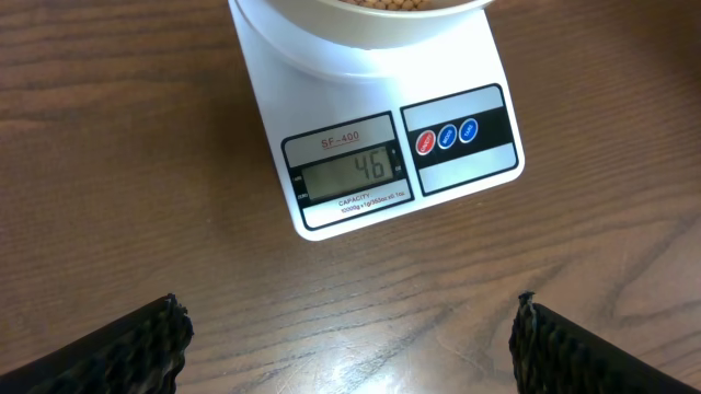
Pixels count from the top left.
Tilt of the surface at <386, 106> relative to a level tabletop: 6 degrees
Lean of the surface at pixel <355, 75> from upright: 46 degrees
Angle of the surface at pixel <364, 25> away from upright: 11 degrees
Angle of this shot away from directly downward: 8 degrees
